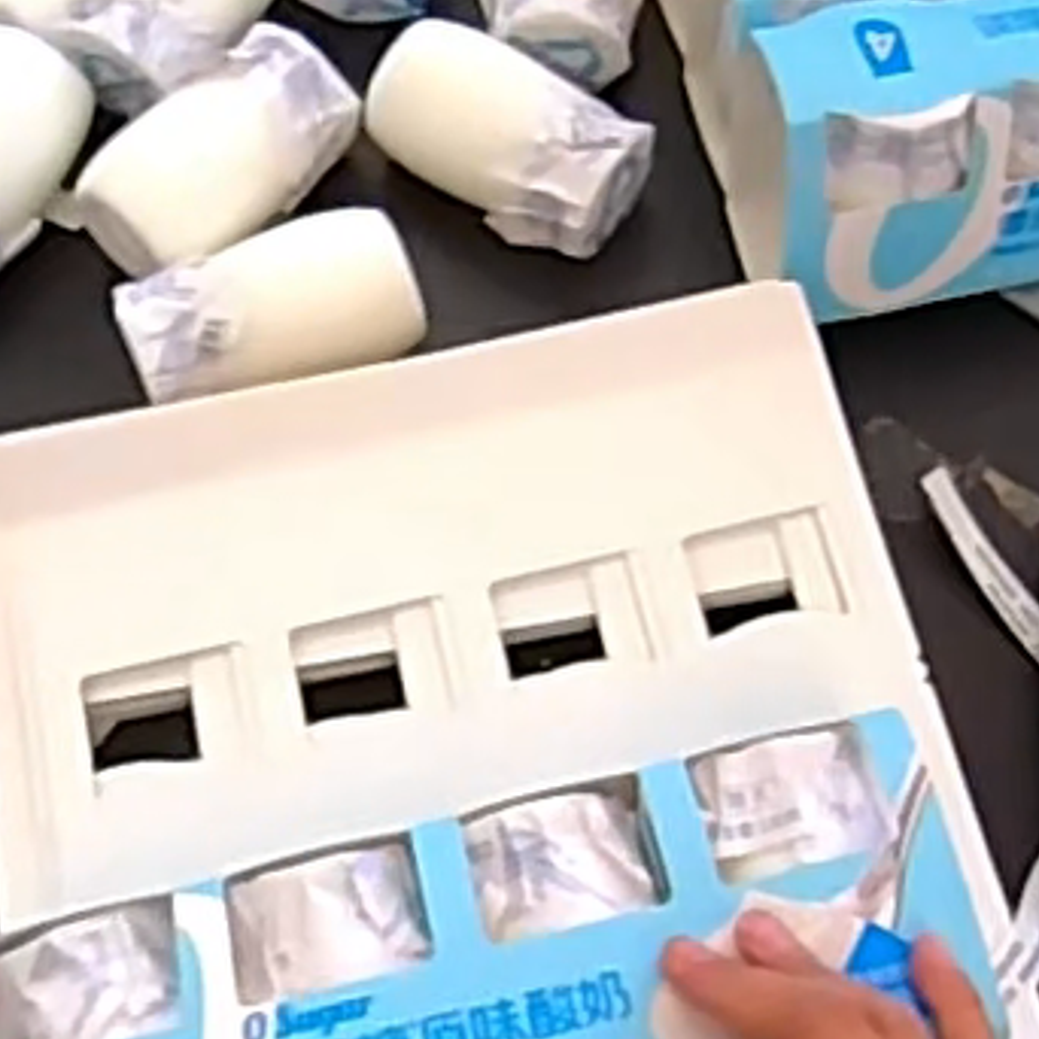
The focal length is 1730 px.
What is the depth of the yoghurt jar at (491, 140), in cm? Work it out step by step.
Opposite edges: (376, 65), (630, 213)
Actual size ≈ 10.8 cm
Size in pixels = √((630 − 376)² + (213 − 65)²) = 294 px
Distance = focal length × actual size / size in pixels = 1730 × 10.8 / 294 = 63.6 cm
